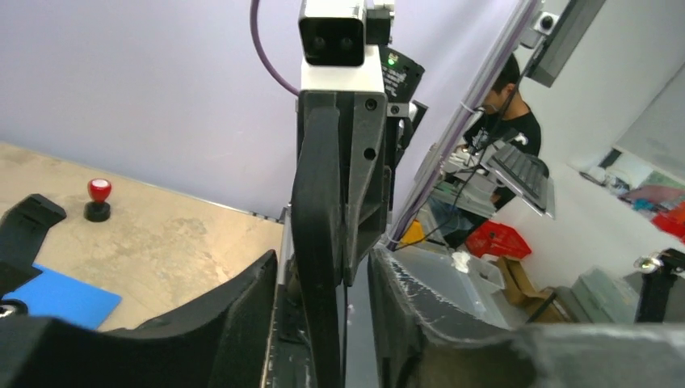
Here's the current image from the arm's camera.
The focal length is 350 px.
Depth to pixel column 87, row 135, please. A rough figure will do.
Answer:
30 in
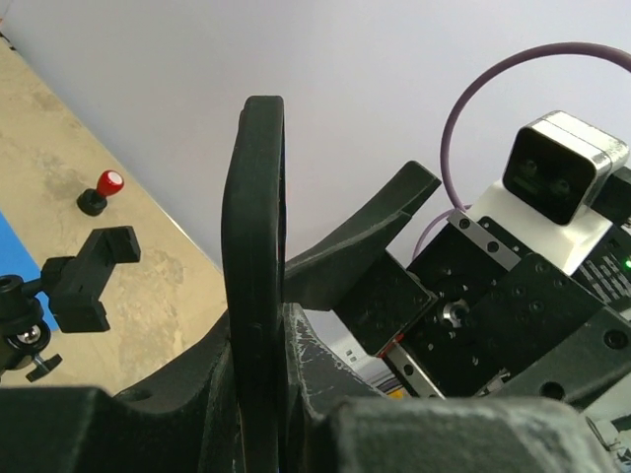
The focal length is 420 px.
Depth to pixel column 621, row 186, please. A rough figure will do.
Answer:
8 in
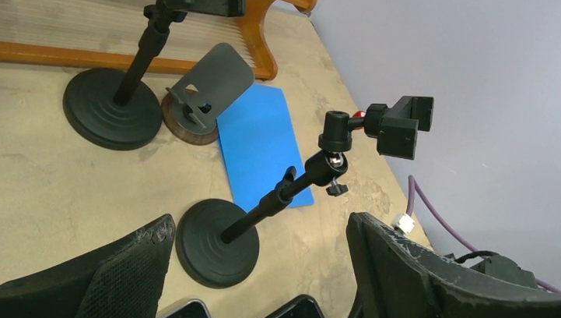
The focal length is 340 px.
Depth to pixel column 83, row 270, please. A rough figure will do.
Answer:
3 in
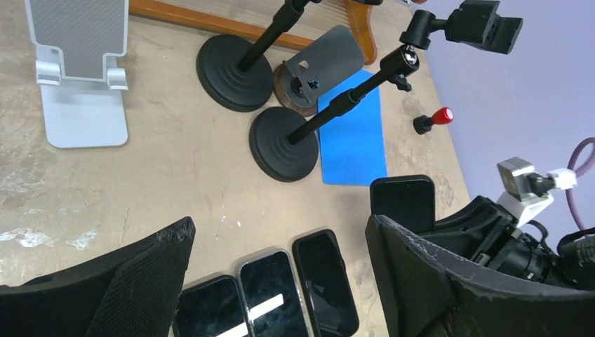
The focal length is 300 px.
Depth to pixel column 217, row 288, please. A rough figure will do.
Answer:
13 in
